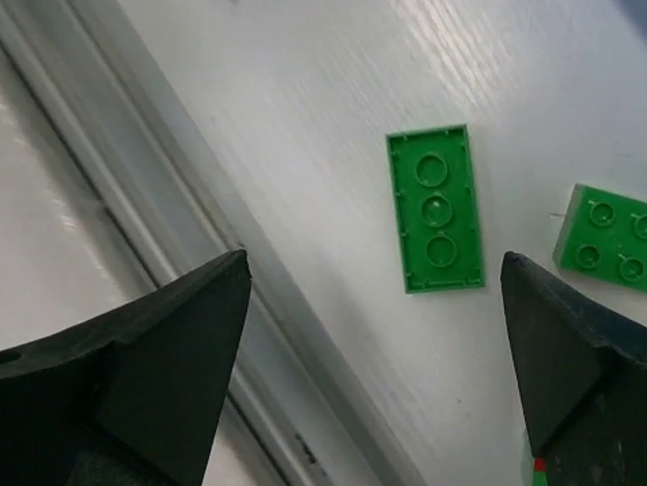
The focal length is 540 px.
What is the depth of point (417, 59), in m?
0.217
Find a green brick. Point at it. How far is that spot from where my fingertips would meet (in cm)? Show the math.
Where the fingertips would meet: pixel (372, 265), depth ≈ 14.9 cm
Green brick: pixel (431, 169), depth ≈ 21.4 cm
Forward = object depth - fingertip depth = 21.4 - 14.9 = 6.5 cm
Right of the fingertips ≈ 2.1 cm
Down from the fingertips ≈ -3.0 cm
Straight-line distance = √(forward² + right² + down²) = √(6.5² + 2.1² + (-3.0)²) = 7.5 cm
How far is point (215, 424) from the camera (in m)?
0.124
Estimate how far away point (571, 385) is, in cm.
9.0
